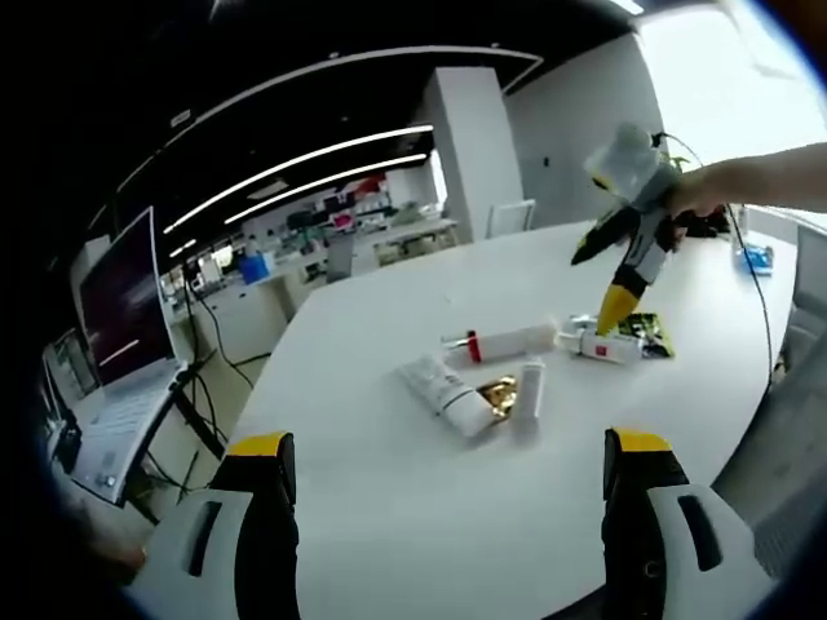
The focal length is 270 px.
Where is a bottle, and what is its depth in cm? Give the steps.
Pixel: (452, 399)
Edge pixels: (434, 410), (460, 379)
Apparent size = √((460 - 434)² + (410 - 379)²) = 40 px
Real size ≈ 4.4 cm
Distance = focal length · real size / apparent size = 270 · 4.4 / 40 = 29.7 cm
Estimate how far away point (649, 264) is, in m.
0.181
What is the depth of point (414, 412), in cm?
31.0
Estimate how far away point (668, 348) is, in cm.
28.0
